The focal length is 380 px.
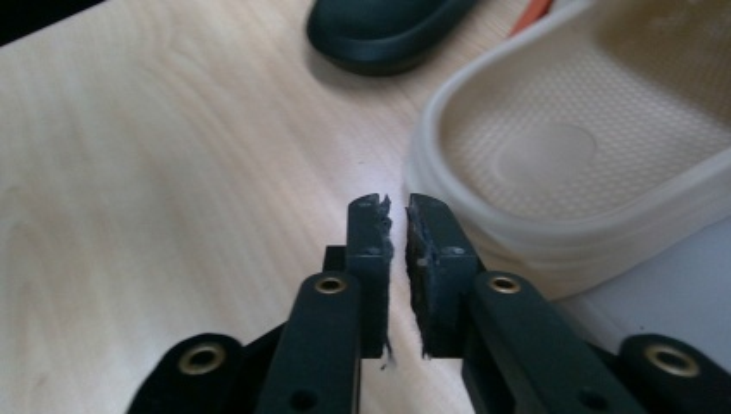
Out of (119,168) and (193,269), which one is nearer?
(193,269)

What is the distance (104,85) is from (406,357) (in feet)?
0.834

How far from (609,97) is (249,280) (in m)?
0.167

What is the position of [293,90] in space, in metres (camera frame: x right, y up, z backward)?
(-0.042, 0.069, -0.224)

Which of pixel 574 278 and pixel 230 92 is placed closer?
pixel 574 278

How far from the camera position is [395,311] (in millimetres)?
156

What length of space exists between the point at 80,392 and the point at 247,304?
7.6cm

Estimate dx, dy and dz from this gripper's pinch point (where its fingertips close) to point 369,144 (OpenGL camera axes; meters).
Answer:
(-0.006, 0.040, -0.086)

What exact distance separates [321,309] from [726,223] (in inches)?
6.89

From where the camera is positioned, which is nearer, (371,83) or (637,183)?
(637,183)

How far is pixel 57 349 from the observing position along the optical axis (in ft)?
0.540

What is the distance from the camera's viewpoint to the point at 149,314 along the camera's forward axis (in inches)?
6.59

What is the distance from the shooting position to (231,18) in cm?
26.4

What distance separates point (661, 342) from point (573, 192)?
2.96 inches

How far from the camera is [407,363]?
14.7 cm

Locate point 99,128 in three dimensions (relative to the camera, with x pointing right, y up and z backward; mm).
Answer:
(-162, 48, -227)

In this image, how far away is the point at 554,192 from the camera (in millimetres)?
125

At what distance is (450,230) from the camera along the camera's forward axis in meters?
0.082

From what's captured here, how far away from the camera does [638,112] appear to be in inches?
5.50

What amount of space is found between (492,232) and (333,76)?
0.514 feet

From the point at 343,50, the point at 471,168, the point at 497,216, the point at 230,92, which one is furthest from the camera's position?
the point at 230,92

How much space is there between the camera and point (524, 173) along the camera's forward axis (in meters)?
0.131

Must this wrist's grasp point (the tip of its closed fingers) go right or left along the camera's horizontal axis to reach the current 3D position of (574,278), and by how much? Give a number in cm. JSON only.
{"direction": "right", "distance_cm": 5.2}

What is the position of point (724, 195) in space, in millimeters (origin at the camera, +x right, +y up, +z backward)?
(103, 3, -107)

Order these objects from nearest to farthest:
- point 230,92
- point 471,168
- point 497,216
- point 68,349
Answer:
1. point 497,216
2. point 471,168
3. point 68,349
4. point 230,92

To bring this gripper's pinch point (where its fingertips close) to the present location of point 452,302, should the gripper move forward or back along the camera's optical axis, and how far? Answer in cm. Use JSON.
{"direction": "back", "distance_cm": 3.8}

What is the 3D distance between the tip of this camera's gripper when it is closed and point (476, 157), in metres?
0.044
